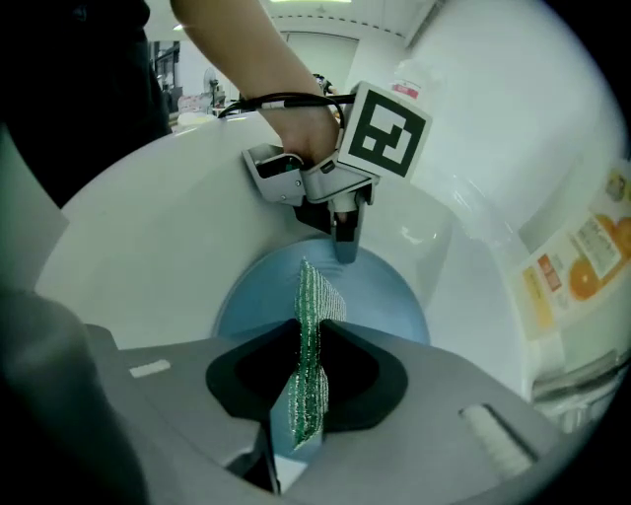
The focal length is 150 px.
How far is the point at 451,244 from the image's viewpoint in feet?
0.637

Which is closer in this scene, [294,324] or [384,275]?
[294,324]

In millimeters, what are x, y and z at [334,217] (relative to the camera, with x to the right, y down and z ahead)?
(21, -35, 160)

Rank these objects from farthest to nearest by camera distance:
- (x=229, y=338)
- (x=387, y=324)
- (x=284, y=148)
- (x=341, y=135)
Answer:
(x=387, y=324) → (x=284, y=148) → (x=341, y=135) → (x=229, y=338)

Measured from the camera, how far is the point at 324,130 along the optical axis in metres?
0.107

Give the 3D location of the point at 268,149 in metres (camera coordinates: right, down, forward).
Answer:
(-0.054, -0.117, 0.150)

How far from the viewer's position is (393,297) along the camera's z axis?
195mm

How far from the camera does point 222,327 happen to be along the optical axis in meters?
0.119

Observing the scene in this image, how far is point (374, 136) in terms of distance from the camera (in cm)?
8.8

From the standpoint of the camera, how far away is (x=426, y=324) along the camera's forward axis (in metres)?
0.164

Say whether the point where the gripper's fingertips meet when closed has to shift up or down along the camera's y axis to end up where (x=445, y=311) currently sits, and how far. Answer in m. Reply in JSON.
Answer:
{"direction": "down", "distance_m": 0.034}

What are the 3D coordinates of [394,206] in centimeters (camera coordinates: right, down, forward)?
(13.3, -7.2, 22.6)

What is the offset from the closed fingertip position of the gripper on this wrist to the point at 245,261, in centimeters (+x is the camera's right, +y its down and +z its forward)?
(-6.8, -4.0, 4.6)

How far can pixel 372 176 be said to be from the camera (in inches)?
4.18

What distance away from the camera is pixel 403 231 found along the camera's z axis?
0.243 meters

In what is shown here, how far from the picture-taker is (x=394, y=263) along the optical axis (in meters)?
0.246

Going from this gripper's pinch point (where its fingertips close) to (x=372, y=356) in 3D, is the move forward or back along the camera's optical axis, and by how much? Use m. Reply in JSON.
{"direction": "back", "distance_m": 0.049}

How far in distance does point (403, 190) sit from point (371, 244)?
0.346ft

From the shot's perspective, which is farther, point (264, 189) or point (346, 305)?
point (346, 305)

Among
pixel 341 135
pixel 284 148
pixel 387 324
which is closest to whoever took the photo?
pixel 341 135

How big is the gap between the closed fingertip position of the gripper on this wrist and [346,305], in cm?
9.9

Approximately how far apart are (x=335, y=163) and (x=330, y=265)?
0.444 ft

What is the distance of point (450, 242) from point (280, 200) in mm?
267

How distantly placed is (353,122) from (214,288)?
0.179 metres

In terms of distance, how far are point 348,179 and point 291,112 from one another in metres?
0.080

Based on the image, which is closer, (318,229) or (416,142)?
(416,142)

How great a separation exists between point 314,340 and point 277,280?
0.286 feet
